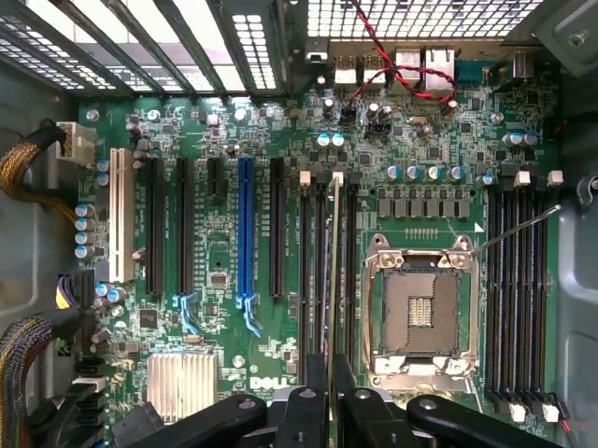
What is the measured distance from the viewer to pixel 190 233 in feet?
0.806

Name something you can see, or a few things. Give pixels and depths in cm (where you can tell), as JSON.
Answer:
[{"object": "open CPU socket", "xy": [420, 317], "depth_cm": 24.5}, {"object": "ram", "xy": [332, 270]}]

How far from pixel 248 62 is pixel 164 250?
0.132m

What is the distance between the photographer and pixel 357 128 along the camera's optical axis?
0.245 metres

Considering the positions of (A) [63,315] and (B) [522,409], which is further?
(B) [522,409]

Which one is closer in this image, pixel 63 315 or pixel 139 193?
pixel 63 315

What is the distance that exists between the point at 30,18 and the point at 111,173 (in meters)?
0.094

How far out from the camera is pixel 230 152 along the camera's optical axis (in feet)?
0.801

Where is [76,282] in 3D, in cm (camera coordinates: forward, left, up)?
(22.8, 13.9, -3.4)

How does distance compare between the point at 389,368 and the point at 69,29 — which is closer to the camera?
the point at 69,29

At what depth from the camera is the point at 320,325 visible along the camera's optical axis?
0.245 m

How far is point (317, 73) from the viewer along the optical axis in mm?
240

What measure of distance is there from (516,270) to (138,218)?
0.255m

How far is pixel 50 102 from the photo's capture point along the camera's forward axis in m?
0.232

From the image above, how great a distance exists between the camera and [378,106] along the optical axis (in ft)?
0.799

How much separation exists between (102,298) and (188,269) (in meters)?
0.059

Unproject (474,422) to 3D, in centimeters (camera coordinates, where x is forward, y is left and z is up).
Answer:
(8.6, -4.1, -4.6)

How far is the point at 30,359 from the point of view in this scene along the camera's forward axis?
0.567ft
